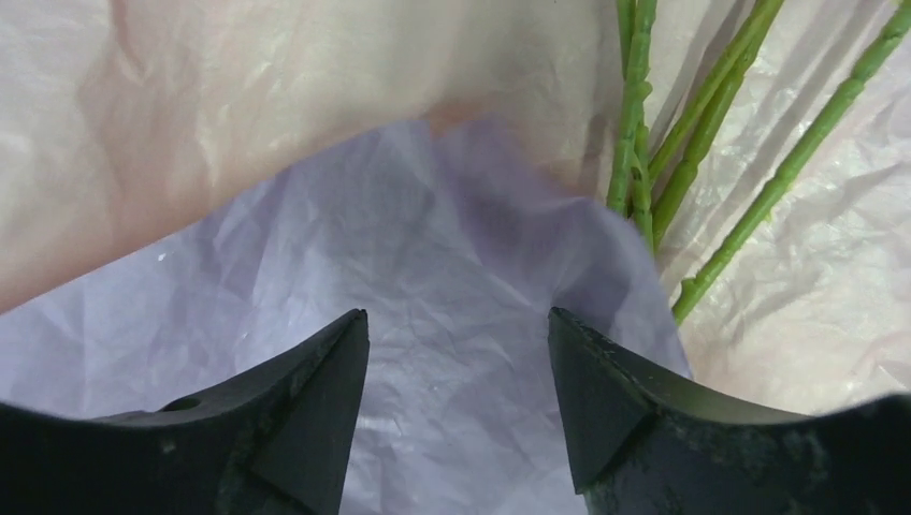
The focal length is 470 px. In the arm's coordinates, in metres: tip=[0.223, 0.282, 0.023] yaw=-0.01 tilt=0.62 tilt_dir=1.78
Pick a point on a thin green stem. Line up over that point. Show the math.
Thin green stem: pixel (681, 179)
Going straight down, the gripper lands at: (459, 315)
Gap right in the image ≈ 0.066 m
Gap up in the image ≈ 0.045 m
Image right, in the arm's axes = (cos(yaw), sin(yaw)) = (cos(-0.01), sin(-0.01)) = (1.000, -0.010)
Image up, in the arm's axes = (-sin(yaw), cos(yaw)) = (0.010, 1.000)
Move = gap right × image right + gap up × image up = 0.066 × (1.000, -0.010) + 0.045 × (0.010, 1.000) = (0.066, 0.044) m
Target = tip + move = (0.223, 0.282) + (0.066, 0.044) = (0.289, 0.326) m
Distance to move = √(0.066² + 0.044²) = 0.079 m
Lined up before moving (within 0.02 m)? 0.079 ≥ 0.02, so no
